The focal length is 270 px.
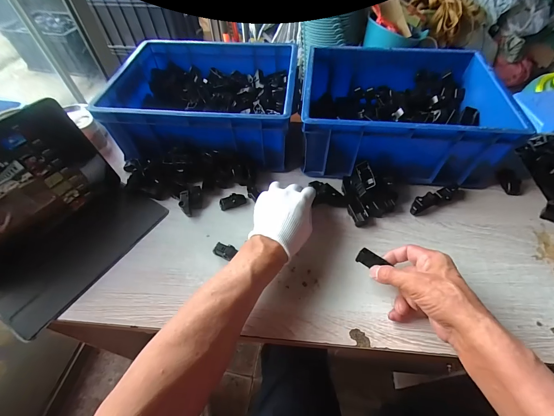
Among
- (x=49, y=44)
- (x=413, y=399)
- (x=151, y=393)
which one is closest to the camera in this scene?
(x=151, y=393)

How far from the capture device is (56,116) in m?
0.404

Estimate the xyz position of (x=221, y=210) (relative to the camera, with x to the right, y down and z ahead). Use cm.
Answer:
(-9.7, 0.4, 47.4)

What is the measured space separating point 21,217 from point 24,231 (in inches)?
0.87

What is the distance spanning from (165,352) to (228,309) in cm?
7.2

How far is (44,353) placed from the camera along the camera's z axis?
39.52 inches

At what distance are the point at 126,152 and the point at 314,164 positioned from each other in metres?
0.377

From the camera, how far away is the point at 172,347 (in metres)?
0.259

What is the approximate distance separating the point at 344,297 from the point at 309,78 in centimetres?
37.3

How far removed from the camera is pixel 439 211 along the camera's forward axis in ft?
1.528

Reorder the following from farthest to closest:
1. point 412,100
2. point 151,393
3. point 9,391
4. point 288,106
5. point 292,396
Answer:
1. point 9,391
2. point 412,100
3. point 292,396
4. point 288,106
5. point 151,393

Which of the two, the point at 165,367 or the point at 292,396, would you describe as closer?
the point at 165,367

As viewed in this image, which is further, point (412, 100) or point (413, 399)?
point (413, 399)

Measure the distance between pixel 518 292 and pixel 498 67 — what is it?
224.7cm

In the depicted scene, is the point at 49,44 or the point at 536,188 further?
the point at 49,44

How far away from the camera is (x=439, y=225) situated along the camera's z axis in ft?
1.468

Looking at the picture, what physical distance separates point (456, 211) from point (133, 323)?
53.0 centimetres

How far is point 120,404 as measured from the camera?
8.63 inches

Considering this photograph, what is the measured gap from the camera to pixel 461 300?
0.929 ft

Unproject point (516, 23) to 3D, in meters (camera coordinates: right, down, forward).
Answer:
(1.547, -1.194, 1.754)

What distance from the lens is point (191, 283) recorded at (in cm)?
40.1

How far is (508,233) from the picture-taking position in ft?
1.421

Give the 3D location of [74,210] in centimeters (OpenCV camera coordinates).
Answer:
(-34.7, 0.4, 46.5)
